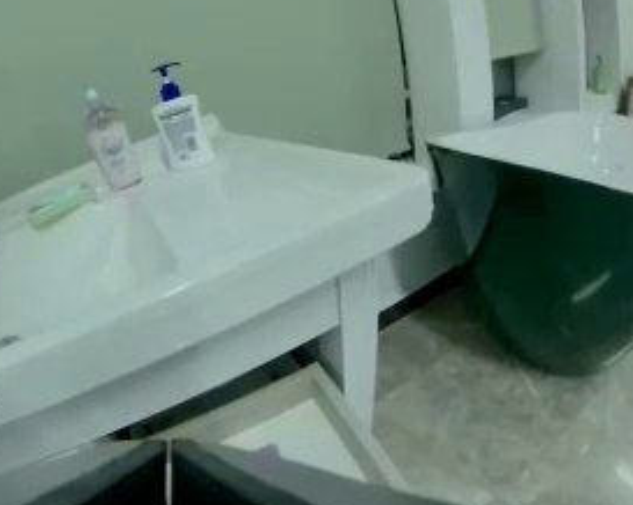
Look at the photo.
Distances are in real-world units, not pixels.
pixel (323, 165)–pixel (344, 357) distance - 210 mm
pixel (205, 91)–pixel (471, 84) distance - 855 mm
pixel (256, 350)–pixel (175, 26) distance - 788 mm
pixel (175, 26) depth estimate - 708 mm
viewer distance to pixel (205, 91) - 817 mm
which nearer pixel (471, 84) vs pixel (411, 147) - pixel (471, 84)
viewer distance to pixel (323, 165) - 377 mm
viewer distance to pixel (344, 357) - 398 mm
